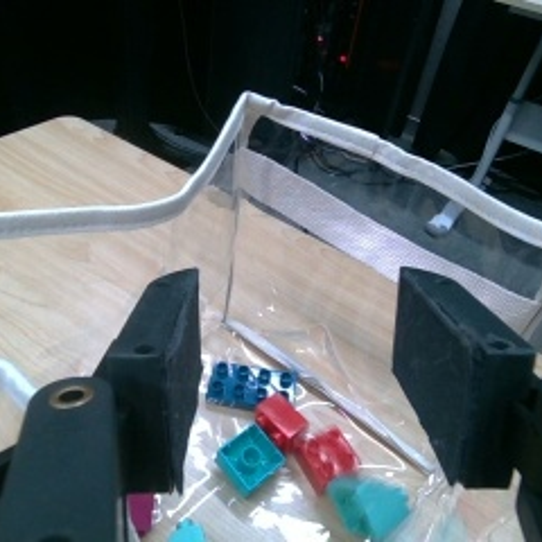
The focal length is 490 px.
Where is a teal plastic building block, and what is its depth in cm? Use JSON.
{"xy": [251, 459], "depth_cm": 31.5}
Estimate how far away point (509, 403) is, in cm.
7.1
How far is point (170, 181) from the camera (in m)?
0.57
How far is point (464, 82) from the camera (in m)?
1.84
